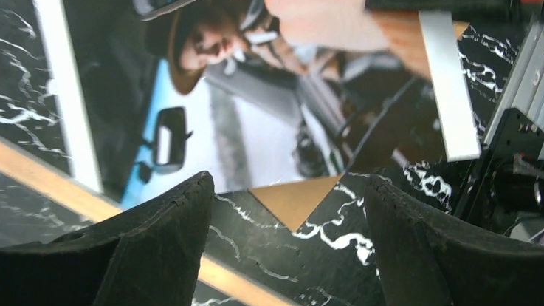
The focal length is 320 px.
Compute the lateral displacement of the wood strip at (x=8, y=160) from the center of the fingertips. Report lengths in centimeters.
Left by 20.1cm.
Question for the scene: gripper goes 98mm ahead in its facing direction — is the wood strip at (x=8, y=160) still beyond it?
No.
